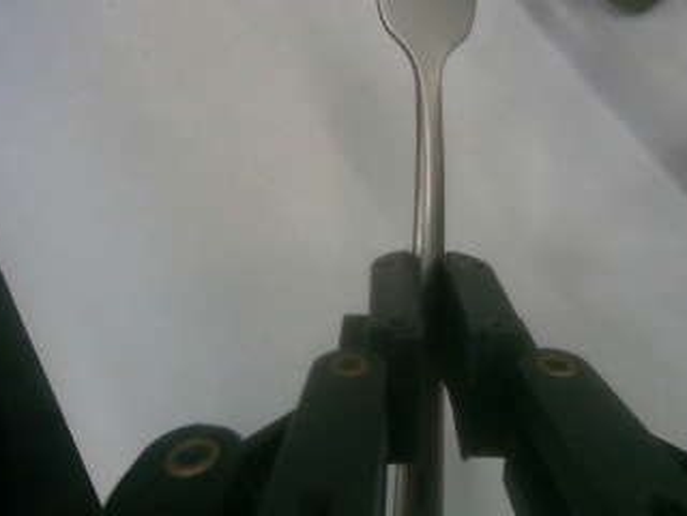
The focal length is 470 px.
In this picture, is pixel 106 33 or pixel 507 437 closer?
pixel 507 437

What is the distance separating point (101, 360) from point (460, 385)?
0.145 metres

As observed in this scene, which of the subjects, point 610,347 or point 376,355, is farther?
point 610,347

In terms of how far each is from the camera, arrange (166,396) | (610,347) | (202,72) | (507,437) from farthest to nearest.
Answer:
(202,72), (166,396), (610,347), (507,437)

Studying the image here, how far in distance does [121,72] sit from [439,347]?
18.0cm

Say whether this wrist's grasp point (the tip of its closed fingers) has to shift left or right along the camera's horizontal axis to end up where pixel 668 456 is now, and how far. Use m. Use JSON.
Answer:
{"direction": "right", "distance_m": 0.016}

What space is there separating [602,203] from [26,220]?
0.214m

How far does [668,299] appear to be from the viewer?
137 mm

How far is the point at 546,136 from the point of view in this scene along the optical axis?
0.155 meters

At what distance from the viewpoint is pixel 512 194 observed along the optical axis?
0.505 ft

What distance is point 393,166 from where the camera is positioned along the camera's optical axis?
16.5 cm

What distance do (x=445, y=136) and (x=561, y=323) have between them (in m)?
0.075

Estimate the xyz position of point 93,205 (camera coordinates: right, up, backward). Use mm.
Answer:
(-96, 20, -188)

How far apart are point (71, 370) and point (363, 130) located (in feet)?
0.448

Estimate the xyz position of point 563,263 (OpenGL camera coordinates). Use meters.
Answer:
(0.072, -0.002, -0.146)

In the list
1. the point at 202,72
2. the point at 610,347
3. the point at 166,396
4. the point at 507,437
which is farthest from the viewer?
the point at 202,72

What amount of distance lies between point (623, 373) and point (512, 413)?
0.093 m

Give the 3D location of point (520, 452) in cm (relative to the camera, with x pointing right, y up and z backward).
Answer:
(2.5, -2.7, -6.3)

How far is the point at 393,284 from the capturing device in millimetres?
85

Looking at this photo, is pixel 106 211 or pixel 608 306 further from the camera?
pixel 106 211

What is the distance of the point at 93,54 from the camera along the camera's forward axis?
0.203 m

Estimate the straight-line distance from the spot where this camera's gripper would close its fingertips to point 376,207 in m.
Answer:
0.058

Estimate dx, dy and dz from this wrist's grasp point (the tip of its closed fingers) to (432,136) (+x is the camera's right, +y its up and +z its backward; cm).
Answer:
(0.3, 3.6, 0.0)

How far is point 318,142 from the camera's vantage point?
17.3 cm

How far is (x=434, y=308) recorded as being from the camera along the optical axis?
9.2cm

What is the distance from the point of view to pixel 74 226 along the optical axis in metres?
0.188

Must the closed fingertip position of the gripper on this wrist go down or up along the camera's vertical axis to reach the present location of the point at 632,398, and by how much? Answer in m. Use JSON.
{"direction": "down", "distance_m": 0.036}
